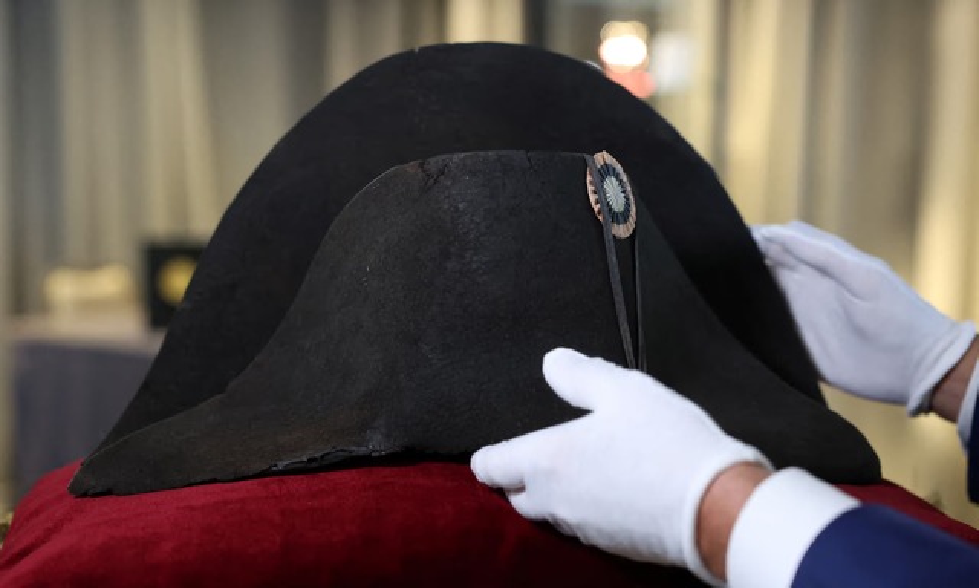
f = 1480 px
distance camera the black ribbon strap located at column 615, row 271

75.4 centimetres

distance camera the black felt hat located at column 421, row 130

83.3 centimetres

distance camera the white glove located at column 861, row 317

93.5 centimetres

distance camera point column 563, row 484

68.1 centimetres

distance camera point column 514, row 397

73.9 centimetres

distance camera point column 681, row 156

88.1 centimetres

